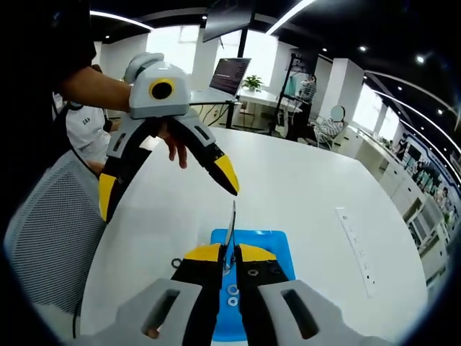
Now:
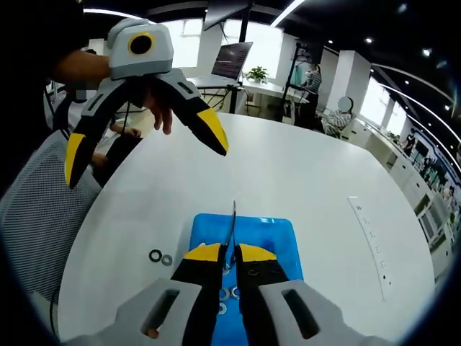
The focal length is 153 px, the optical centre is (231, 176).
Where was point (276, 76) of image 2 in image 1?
[270, 83]
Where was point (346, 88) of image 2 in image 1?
[339, 95]
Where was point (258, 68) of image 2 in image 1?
[253, 77]
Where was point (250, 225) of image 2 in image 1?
[249, 235]
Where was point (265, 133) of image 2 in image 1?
[262, 149]
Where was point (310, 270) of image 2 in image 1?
[300, 271]
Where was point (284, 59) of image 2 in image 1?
[278, 67]
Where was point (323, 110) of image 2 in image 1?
[315, 118]
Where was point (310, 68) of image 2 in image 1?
[305, 79]
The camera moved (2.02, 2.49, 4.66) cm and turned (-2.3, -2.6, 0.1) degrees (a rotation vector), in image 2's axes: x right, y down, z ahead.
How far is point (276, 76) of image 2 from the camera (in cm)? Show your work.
In image 1: (270, 83)
Lens distortion: too large to triangulate
Depth ≈ 327.2 cm
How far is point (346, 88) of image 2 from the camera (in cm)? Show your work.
In image 1: (339, 95)
Lens distortion: too large to triangulate
Depth ≈ 249.6 cm
